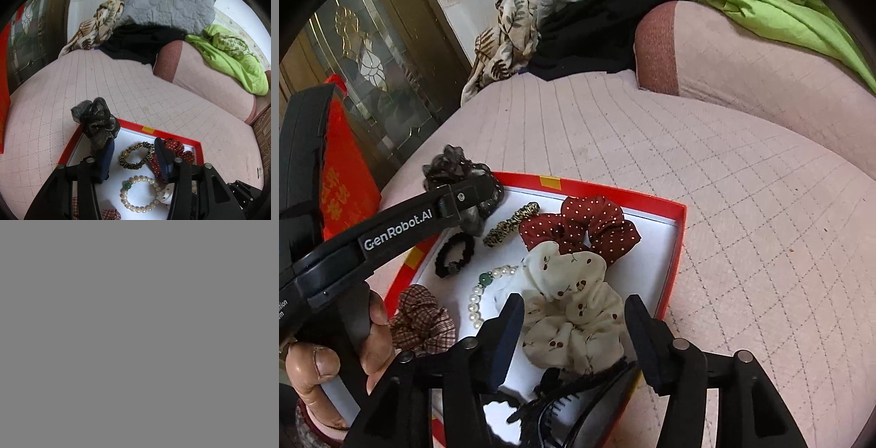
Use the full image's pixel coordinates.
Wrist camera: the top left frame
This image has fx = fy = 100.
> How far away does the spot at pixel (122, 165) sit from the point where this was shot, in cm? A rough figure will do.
16 centimeters from the camera.
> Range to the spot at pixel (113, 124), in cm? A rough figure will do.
17 centimeters, roughly.
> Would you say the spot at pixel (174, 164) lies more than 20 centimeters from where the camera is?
Nope
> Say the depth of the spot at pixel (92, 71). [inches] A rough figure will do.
It's about 14 inches away.
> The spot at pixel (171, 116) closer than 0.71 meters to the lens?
Yep
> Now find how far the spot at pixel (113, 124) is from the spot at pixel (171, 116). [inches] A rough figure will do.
Estimated: 7 inches.
